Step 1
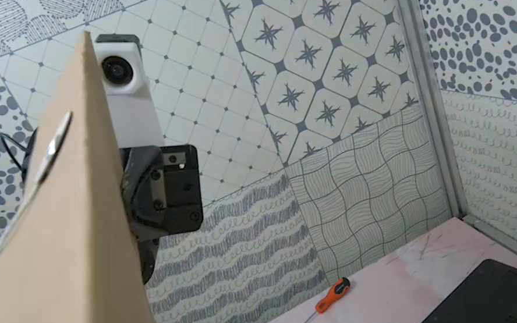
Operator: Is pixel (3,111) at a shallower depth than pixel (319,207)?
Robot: yes
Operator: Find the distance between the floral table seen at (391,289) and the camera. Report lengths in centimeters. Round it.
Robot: 71 centimeters
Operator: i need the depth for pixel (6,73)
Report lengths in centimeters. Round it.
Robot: 66 centimeters
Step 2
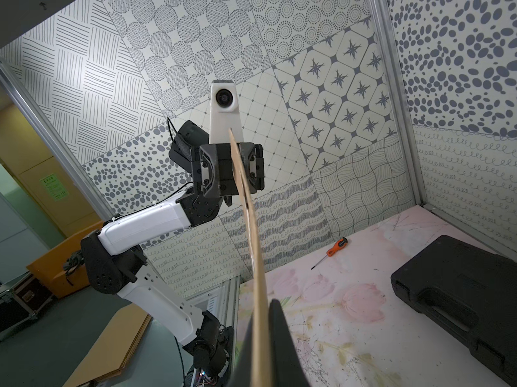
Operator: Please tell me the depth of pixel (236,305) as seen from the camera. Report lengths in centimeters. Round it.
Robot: 75 centimeters
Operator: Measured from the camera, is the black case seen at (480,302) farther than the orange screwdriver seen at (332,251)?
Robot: no
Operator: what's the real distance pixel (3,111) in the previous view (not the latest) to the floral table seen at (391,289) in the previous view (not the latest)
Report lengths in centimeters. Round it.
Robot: 71 centimeters
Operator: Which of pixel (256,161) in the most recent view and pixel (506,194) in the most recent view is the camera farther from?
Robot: pixel (506,194) in the most recent view
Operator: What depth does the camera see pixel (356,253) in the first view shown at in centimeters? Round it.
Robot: 84 centimeters
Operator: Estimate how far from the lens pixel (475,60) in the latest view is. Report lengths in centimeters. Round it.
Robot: 42 centimeters
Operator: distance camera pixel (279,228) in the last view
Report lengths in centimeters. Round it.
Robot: 81 centimeters
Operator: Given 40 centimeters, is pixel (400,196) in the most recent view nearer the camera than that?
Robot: no
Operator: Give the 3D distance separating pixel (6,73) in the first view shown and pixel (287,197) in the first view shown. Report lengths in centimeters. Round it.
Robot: 49 centimeters
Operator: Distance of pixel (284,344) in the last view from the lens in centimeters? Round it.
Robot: 7 centimeters
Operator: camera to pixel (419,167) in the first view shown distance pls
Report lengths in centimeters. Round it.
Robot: 82 centimeters
